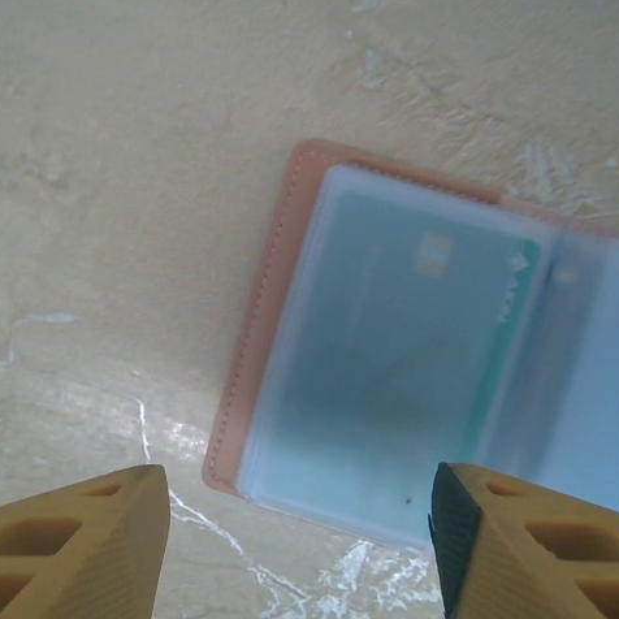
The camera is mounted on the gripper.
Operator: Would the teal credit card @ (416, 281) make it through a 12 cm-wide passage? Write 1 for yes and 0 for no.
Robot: 1
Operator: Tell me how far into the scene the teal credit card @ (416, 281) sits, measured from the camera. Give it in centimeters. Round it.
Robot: Somewhere near 14 cm.
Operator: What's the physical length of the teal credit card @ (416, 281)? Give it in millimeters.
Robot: It comes to about 96 mm.
